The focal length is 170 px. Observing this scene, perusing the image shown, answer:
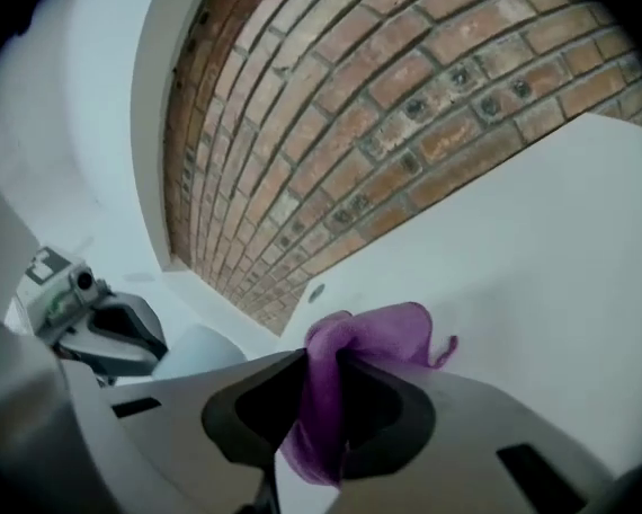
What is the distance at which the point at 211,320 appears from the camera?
3.231 feet

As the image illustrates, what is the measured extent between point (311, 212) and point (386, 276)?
239mm

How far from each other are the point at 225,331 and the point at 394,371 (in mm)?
1245

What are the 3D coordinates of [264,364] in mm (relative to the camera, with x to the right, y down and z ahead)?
(-31, 57, 79)

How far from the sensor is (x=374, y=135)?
10.23 inches

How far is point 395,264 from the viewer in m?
0.273

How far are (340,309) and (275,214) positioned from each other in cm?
30.7

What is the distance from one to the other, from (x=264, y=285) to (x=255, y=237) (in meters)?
0.276

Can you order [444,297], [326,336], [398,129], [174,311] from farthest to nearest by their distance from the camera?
1. [174,311]
2. [398,129]
3. [444,297]
4. [326,336]

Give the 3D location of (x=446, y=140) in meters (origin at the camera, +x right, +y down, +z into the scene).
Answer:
(0.207, -0.197, 0.216)

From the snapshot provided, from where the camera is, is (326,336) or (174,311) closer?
(326,336)

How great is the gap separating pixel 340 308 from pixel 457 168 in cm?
33.6

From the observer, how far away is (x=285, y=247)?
0.524 m

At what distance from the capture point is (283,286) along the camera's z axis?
68.4cm

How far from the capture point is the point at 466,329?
4.71 inches

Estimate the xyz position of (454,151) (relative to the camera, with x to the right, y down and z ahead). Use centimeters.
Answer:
(22.4, -18.1, 22.0)

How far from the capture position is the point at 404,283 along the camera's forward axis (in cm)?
22.7

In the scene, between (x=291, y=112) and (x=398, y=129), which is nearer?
(x=398, y=129)

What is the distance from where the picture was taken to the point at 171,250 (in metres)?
0.938

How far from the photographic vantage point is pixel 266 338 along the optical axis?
3.705ft

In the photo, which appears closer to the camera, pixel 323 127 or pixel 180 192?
pixel 323 127

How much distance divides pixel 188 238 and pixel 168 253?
0.314 meters

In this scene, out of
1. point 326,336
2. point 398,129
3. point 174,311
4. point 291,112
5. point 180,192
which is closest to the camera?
point 326,336
